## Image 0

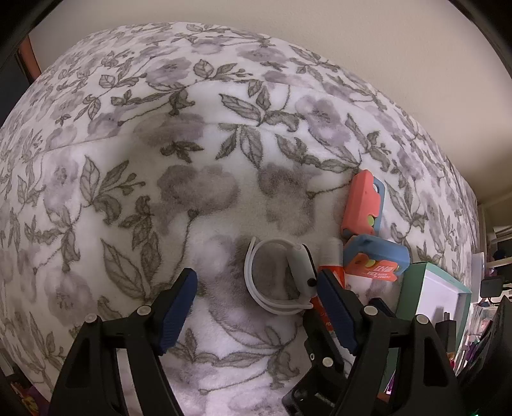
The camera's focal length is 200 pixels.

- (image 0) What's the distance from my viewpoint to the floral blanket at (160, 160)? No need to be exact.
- 15 centimeters
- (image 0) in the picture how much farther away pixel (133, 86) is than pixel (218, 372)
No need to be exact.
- 5 centimeters
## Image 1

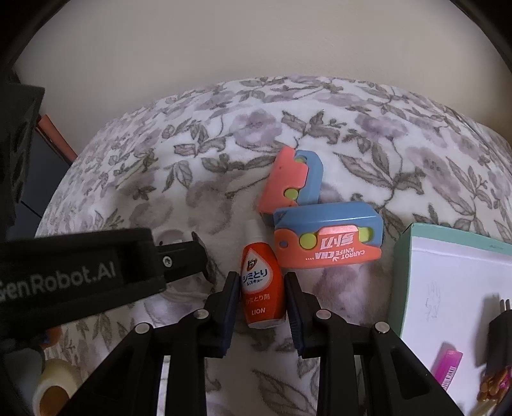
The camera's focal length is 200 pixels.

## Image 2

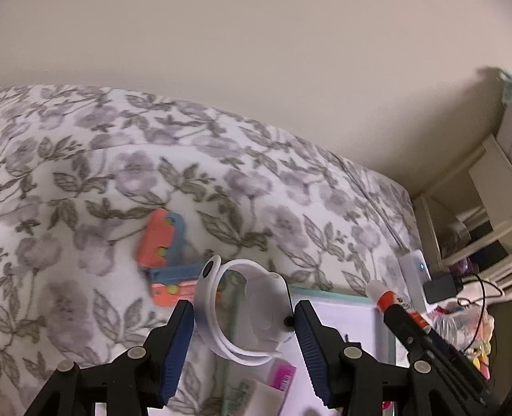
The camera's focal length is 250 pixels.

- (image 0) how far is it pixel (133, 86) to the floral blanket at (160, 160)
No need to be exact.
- 13 centimeters
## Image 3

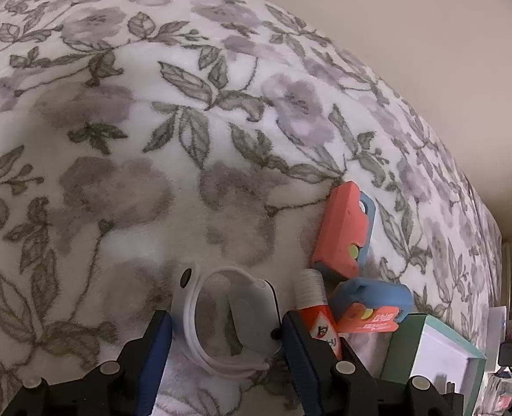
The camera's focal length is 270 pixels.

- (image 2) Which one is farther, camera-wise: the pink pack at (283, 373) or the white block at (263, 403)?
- The pink pack
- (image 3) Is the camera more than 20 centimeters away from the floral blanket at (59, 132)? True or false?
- False
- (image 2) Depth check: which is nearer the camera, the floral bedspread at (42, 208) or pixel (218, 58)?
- The floral bedspread at (42, 208)
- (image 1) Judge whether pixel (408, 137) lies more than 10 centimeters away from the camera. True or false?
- True
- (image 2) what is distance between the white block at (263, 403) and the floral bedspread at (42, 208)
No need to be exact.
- 33 centimeters
